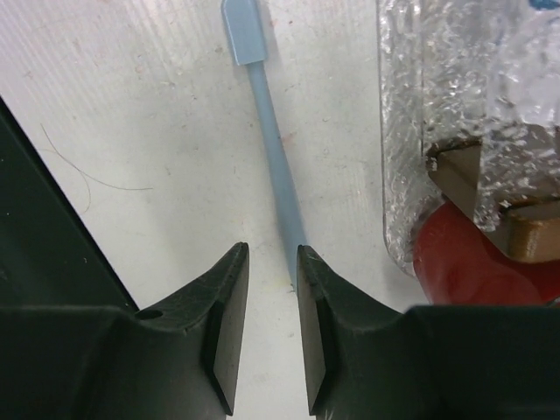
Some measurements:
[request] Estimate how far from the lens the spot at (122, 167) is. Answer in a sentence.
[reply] The z-distance from the camera to the spot at (122, 167) is 18.2 centimeters.
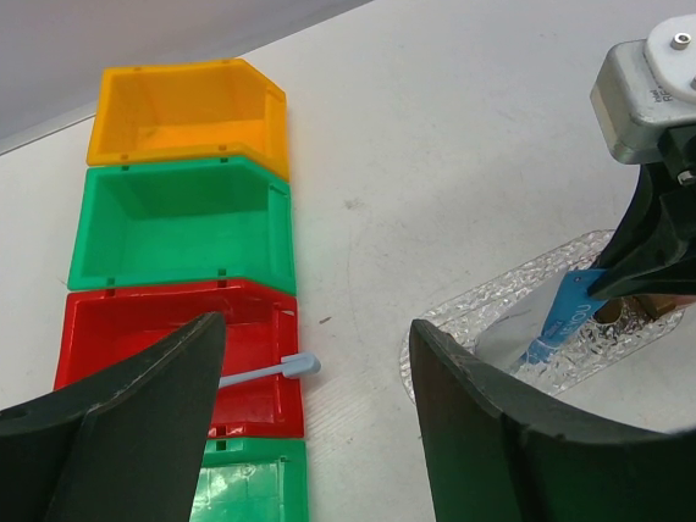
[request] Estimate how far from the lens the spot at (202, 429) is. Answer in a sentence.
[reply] The z-distance from the camera to the spot at (202, 429) is 12.6 centimeters.
